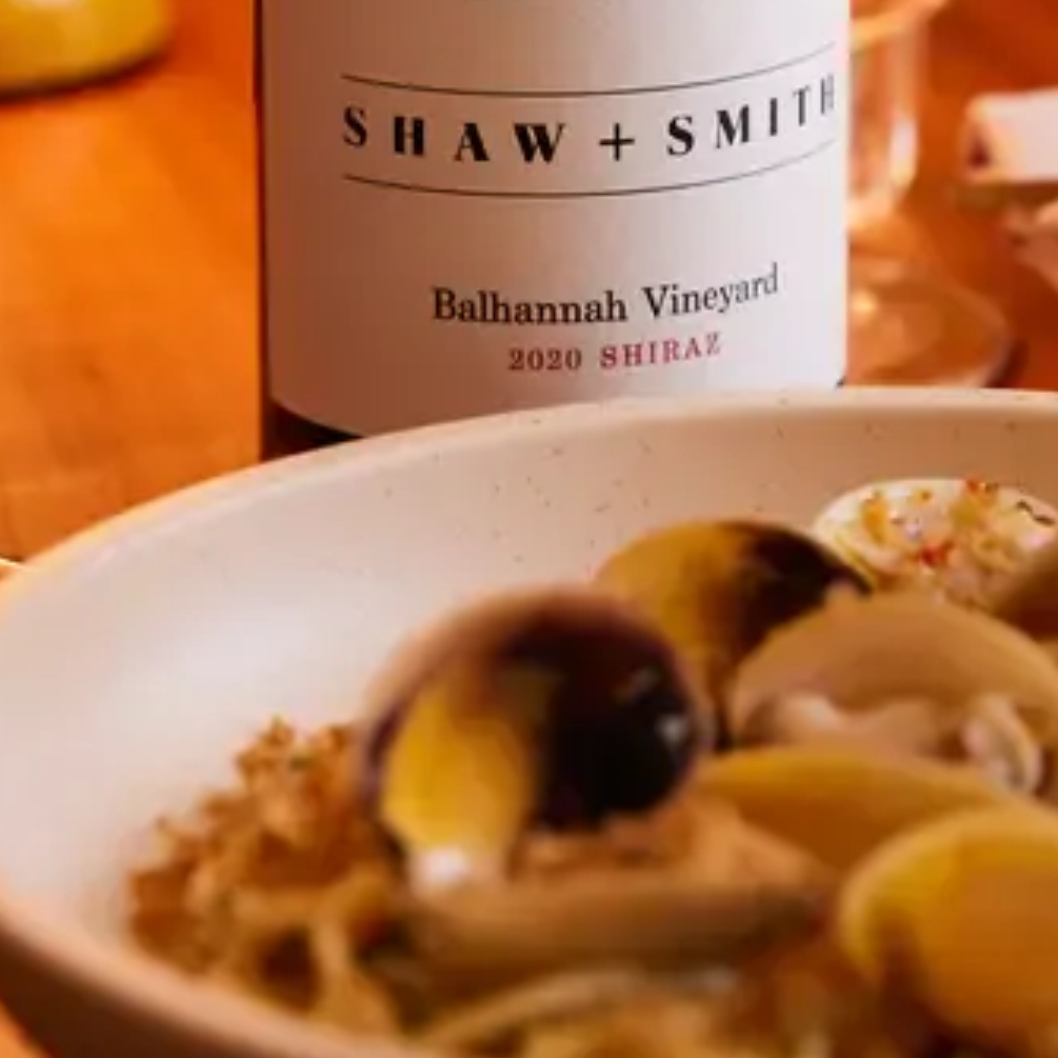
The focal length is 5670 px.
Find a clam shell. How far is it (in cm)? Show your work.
Pixel: (604, 923)
Edge pixels: (412, 939), (825, 901)
Apparent span = sqrt((825 - 412)^2 + (939 - 901)^2) = 415 px
Physical span: about 4.3 cm
Distance from the camera = focal length * physical span / apparent span = 5670 * 4.3 / 415 = 58.7 cm
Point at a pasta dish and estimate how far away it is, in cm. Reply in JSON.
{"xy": [977, 813], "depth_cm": 58.9}
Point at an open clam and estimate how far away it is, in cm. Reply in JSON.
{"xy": [1021, 923], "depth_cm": 57.8}
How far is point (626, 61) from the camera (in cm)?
75.2
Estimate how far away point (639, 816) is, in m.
0.60
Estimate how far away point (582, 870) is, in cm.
59.5
